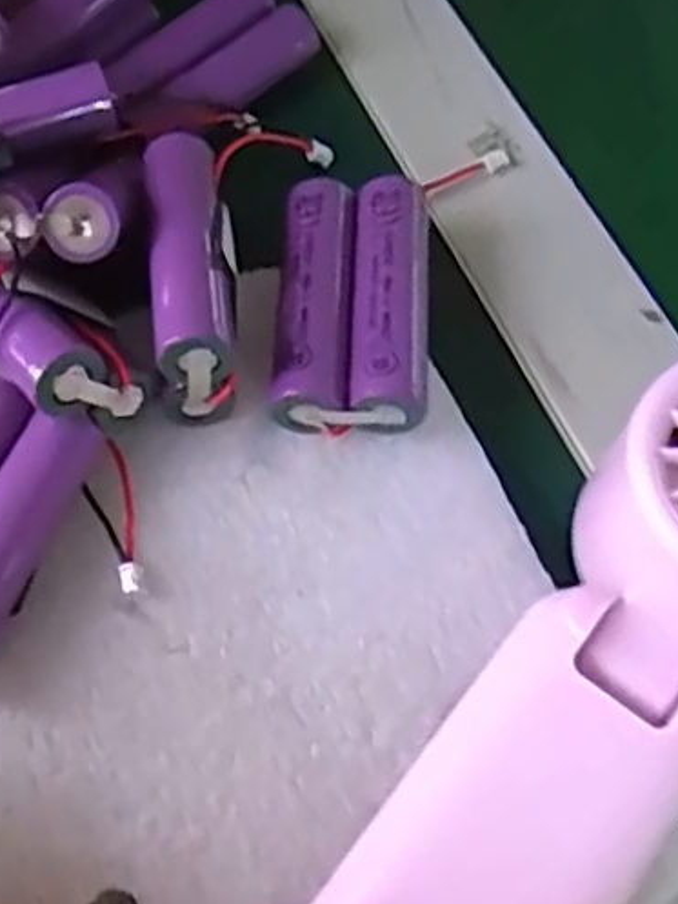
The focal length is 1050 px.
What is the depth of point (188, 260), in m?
0.25
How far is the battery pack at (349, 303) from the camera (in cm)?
26.2
